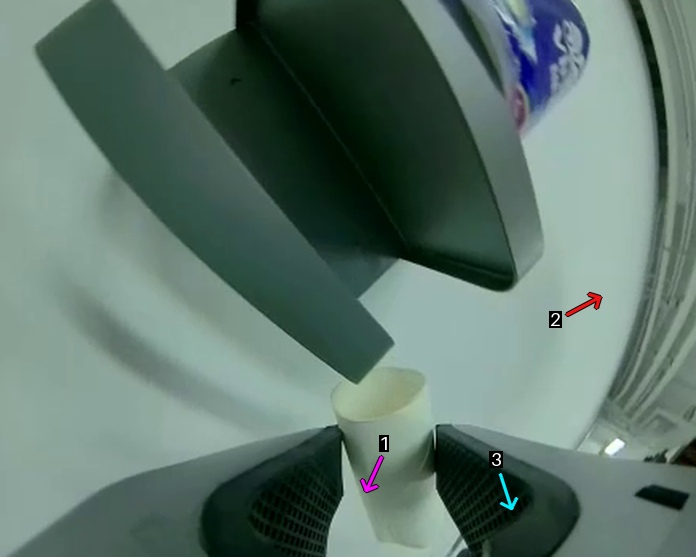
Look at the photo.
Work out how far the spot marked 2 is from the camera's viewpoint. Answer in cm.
about 38.3 cm

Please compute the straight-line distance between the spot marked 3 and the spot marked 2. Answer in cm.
about 63.0 cm

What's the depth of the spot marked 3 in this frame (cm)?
about 4.4 cm

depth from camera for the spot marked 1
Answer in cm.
about 9.4 cm

